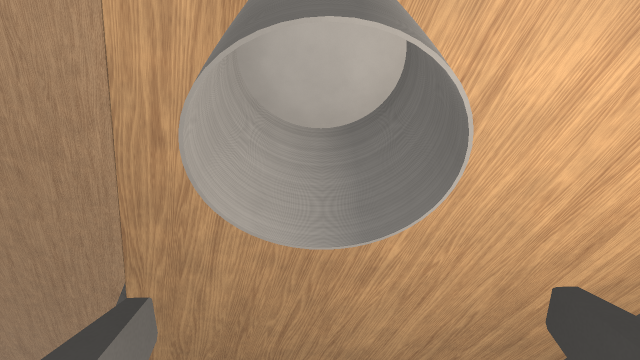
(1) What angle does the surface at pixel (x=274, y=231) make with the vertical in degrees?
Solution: 3°
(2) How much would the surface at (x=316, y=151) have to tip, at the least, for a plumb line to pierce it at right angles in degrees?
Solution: 84°
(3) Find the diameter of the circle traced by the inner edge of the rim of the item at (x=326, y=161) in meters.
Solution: 0.18 m
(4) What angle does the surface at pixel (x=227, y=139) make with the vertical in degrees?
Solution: 5°
